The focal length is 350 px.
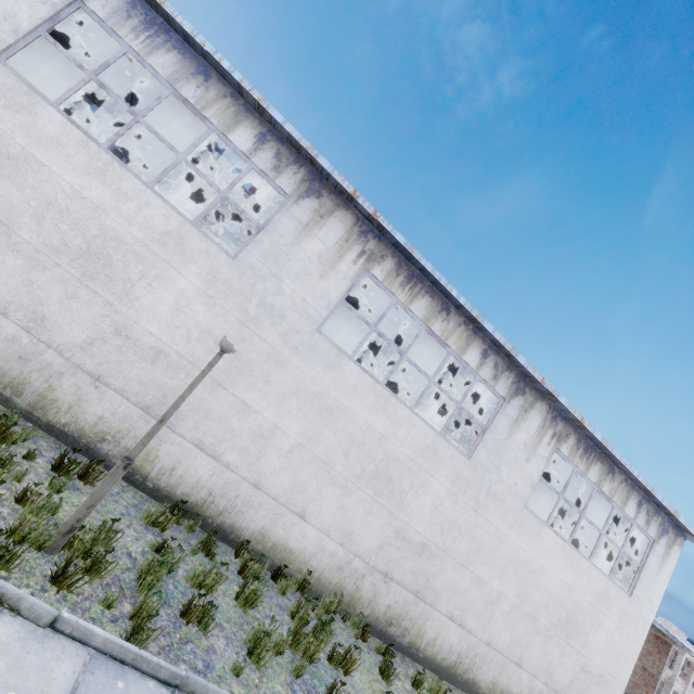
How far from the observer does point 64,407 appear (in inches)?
264

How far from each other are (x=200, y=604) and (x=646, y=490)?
44.9 ft

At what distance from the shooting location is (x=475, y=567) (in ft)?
31.2

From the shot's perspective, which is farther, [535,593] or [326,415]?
[535,593]

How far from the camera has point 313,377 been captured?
829 centimetres

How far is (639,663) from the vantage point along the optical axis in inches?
1468

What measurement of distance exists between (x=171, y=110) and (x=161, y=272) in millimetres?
7877

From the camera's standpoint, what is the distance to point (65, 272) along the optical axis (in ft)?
22.3

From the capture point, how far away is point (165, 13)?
730 cm

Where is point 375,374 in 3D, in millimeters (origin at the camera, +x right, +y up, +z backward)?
(1897, -1825, -22906)

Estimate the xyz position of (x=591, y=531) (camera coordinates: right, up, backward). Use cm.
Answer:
(1032, -780, -1464)

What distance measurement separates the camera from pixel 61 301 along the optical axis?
6750mm

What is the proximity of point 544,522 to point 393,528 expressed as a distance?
5102 mm

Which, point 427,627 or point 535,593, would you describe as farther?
point 535,593

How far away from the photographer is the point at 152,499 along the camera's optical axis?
23.3ft

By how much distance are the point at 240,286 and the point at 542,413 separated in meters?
9.37

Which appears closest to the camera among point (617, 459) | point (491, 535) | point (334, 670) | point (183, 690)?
point (183, 690)

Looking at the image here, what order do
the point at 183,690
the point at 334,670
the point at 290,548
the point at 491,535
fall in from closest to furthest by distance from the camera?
the point at 183,690, the point at 334,670, the point at 290,548, the point at 491,535

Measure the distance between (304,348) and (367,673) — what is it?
6.65m

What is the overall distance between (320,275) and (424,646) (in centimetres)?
982

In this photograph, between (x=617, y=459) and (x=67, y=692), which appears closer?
(x=67, y=692)

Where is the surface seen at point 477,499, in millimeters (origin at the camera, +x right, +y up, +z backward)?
(3624, -4226, -9625)

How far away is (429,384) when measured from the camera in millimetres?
9359
